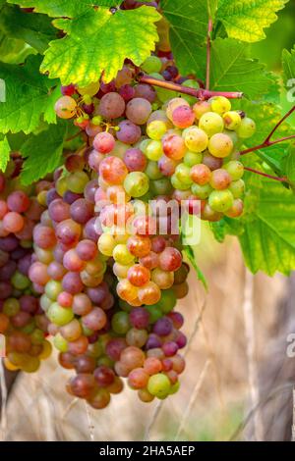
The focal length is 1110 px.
The grape stem seen at (186, 89) lies at a distance from the green leaf seen at (100, 44) of about 61mm.
In this image, the depth of the green leaf seen at (100, 44) is roughly 696mm.
Along the camera's viewing axis, the spot at pixel (15, 184) is 836mm out.
The range from the camera to the grape stem seen at (186, 89) is 706mm.
The spot at pixel (82, 190) is at a depth of 774mm.
